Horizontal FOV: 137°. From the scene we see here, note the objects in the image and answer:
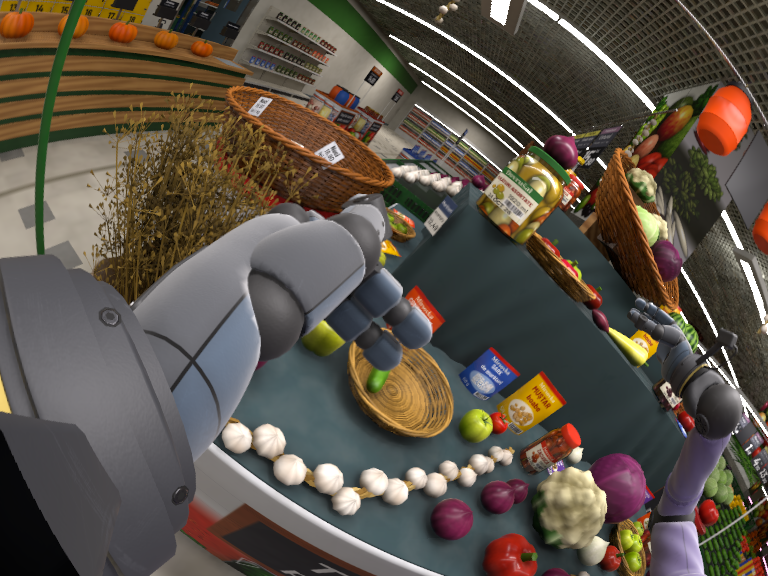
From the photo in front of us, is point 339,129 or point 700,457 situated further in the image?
point 339,129

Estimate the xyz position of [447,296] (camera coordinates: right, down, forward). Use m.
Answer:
(0.128, 0.017, 0.638)

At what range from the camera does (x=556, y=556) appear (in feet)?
1.28

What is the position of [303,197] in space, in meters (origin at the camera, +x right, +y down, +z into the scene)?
(-0.240, -0.270, 0.910)

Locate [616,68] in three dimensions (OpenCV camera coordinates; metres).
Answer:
(2.485, -2.346, 2.209)

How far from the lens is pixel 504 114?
9.10 metres

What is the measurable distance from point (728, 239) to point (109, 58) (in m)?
7.08

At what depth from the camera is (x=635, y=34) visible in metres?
1.55

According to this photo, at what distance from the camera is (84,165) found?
4.493ft

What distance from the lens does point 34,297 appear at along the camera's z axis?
0.02 m

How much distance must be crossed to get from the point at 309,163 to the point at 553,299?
686 millimetres

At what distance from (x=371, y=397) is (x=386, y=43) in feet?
41.41

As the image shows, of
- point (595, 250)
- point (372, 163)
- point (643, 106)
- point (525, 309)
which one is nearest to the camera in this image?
point (525, 309)

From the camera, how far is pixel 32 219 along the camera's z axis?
0.91 m

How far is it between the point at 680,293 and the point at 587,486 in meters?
11.75

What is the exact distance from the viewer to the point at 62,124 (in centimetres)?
122.4

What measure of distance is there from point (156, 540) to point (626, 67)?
170.29 inches

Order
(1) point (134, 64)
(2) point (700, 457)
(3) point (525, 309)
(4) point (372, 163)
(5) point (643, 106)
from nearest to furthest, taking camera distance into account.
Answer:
(2) point (700, 457), (3) point (525, 309), (4) point (372, 163), (1) point (134, 64), (5) point (643, 106)

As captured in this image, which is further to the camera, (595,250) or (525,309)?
(595,250)

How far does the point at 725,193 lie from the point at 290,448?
3141 millimetres

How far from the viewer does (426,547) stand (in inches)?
12.36

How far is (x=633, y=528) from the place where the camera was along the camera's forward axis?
52.6 cm

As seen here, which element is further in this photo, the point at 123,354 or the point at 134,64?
the point at 134,64
